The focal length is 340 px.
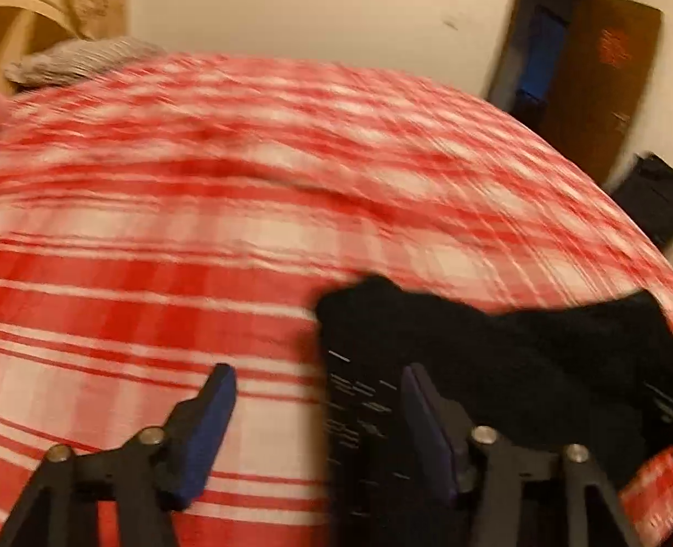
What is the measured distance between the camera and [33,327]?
0.519 ft

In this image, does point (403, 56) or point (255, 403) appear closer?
point (255, 403)

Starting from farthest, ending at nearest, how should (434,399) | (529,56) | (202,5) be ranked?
(529,56) > (202,5) > (434,399)

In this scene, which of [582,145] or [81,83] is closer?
[81,83]

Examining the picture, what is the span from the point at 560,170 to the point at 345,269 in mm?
831

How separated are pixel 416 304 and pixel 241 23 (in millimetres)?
2004

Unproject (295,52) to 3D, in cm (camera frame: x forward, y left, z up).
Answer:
(168.7, 22.5, 132.2)

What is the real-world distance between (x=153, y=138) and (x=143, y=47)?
1047 mm

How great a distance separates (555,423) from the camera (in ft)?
0.521

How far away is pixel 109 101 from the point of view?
0.493 metres

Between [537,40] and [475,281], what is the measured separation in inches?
184.97

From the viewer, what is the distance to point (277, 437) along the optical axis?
16.1 centimetres

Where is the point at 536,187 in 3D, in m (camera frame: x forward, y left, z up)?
(0.550, -0.387, 0.167)

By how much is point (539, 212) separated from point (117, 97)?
80.9 centimetres

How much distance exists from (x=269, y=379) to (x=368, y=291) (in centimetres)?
8.1

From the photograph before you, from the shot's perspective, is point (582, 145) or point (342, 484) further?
point (582, 145)

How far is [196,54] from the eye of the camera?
105.7 cm

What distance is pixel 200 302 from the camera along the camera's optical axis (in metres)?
0.210

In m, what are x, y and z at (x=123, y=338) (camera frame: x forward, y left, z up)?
(0.176, 0.132, -0.040)

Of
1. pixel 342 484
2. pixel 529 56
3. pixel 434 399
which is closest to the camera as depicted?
pixel 434 399

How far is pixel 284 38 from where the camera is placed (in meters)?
1.611

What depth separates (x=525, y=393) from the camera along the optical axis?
0.564 feet

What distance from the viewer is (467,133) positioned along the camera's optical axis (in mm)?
697
